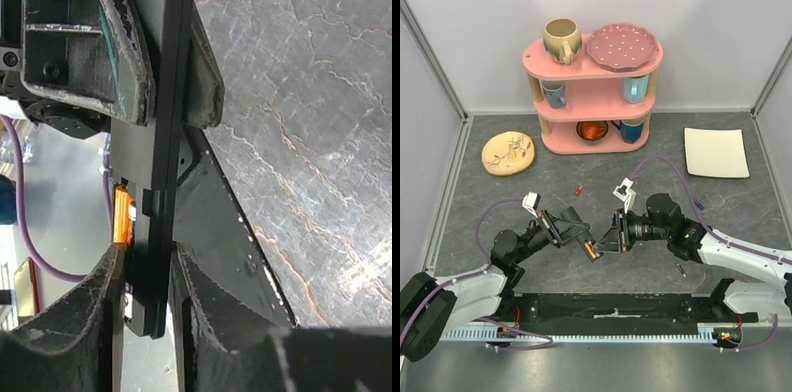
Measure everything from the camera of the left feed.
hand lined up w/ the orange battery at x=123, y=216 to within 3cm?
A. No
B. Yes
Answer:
B. Yes
